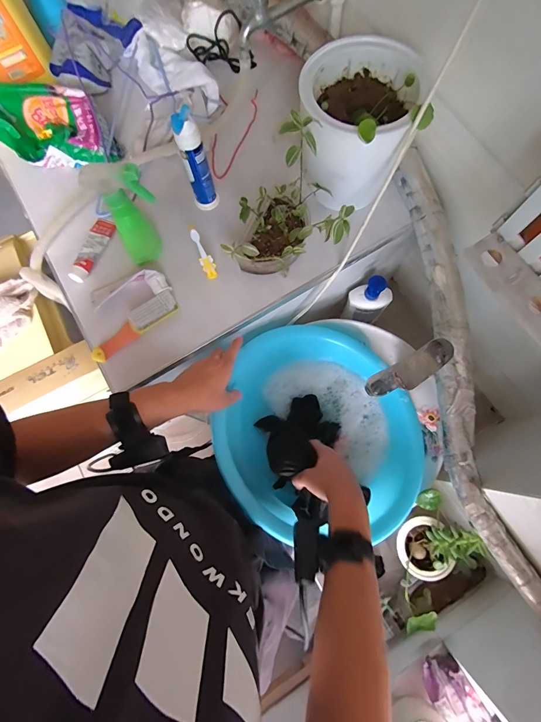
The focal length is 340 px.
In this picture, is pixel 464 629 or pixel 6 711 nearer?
pixel 6 711

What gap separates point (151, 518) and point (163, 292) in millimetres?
351

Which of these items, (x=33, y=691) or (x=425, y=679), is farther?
(x=425, y=679)

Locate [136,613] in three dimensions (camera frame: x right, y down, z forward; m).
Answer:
(-0.102, 0.191, 0.260)

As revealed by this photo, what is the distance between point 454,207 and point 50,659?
748 mm

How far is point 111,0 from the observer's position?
69.9 cm

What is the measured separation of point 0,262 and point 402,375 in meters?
0.871

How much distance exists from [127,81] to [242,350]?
62.4cm

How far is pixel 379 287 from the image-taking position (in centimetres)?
69.4

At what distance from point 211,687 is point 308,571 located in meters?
0.190

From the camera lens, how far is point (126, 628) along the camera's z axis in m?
0.242

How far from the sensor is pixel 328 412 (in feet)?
2.316

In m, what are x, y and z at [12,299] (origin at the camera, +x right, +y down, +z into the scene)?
(-0.511, -0.121, 0.678)

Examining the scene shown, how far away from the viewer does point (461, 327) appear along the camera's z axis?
22.43 inches

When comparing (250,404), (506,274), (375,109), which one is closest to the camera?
(506,274)

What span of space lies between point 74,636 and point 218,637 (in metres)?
0.131

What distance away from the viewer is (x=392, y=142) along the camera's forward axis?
1.539ft

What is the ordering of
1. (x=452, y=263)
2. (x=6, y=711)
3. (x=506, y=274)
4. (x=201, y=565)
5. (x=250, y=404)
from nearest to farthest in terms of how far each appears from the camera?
(x=6, y=711), (x=201, y=565), (x=506, y=274), (x=452, y=263), (x=250, y=404)

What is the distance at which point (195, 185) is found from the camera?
58.5 cm

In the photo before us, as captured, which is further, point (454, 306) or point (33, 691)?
point (454, 306)

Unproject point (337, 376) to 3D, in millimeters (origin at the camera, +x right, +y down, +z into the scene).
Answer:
(140, 33, 718)

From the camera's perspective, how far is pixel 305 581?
0.412m

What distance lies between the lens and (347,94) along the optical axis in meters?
0.525
